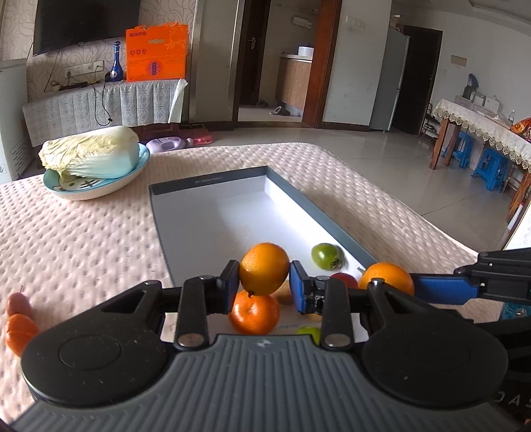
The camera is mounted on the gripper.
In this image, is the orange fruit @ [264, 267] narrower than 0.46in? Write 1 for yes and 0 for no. 0
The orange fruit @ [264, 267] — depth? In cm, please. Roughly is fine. 14cm
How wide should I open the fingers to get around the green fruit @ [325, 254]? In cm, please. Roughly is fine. 3cm
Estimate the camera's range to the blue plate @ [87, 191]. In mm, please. 275mm
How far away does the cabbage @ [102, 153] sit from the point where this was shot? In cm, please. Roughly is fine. 31cm
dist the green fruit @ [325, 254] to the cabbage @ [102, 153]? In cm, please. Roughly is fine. 34cm
